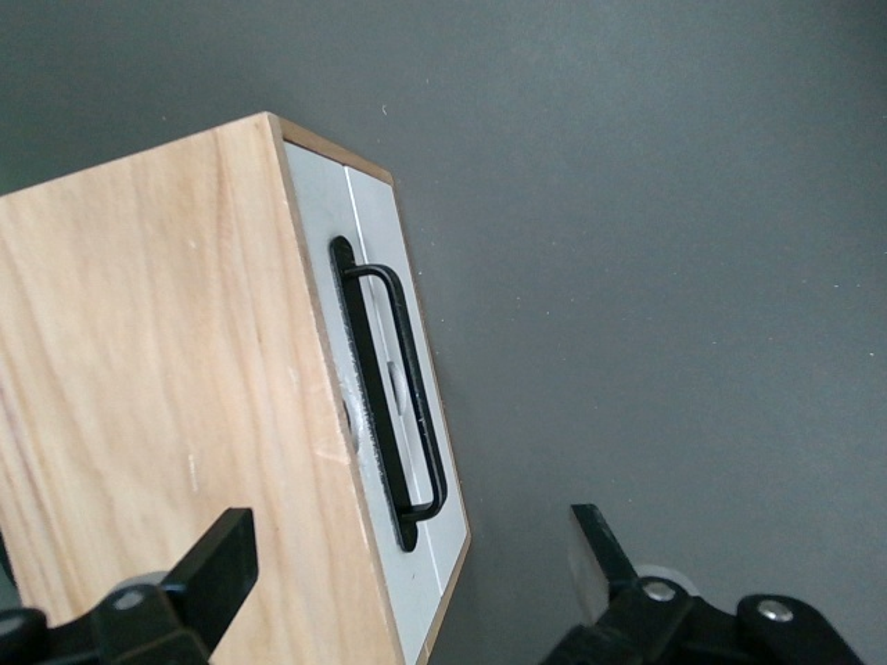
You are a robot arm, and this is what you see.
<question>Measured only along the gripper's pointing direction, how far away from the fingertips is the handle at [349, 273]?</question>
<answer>17.0 centimetres</answer>
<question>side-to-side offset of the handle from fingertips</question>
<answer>left by 4.9 centimetres</answer>
